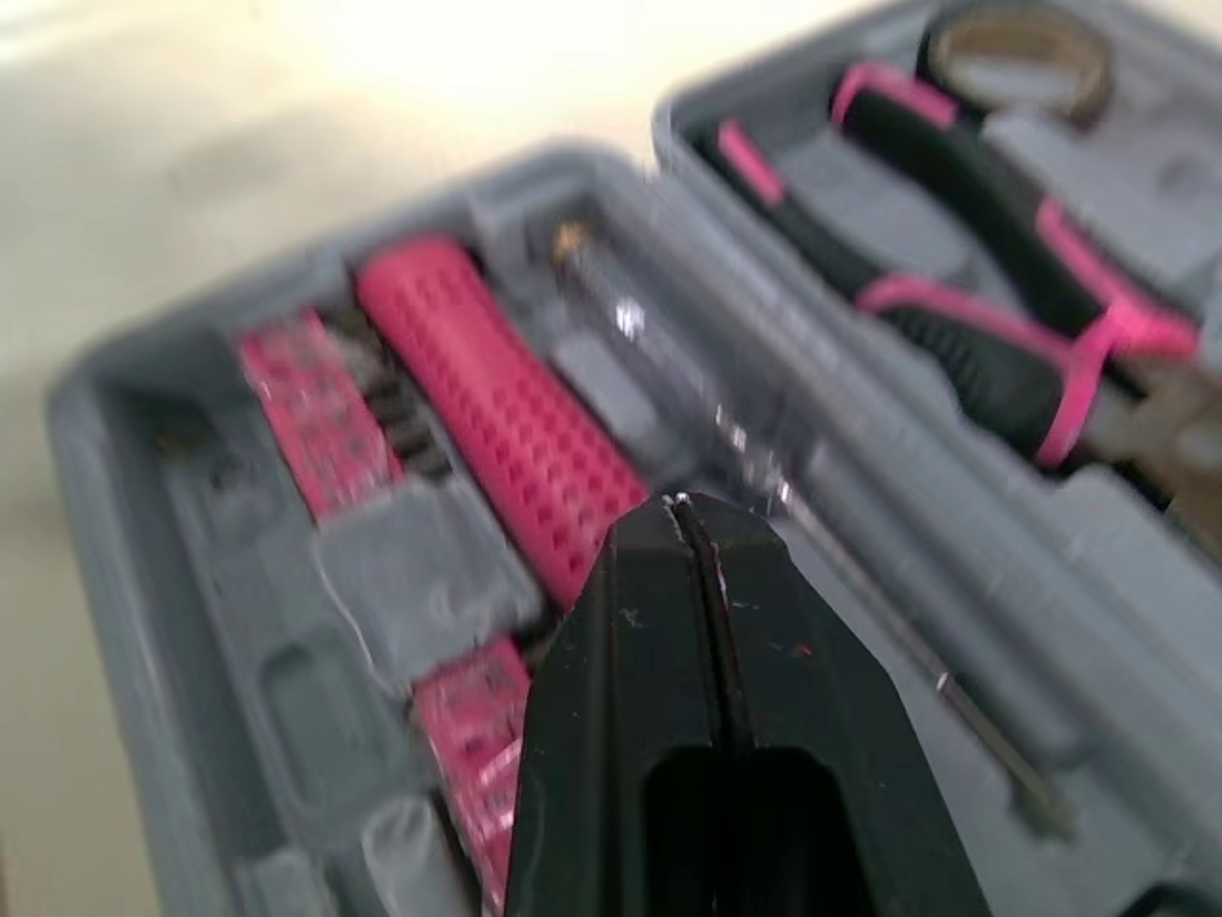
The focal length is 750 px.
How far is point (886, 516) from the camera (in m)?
0.117
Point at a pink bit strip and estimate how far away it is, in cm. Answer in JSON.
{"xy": [871, 75], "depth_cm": 17.1}
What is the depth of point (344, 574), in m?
0.117
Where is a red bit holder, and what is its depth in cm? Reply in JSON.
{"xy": [558, 482], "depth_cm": 12.3}
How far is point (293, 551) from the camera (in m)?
0.132
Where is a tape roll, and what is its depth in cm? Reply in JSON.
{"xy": [1024, 56], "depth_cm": 18.1}
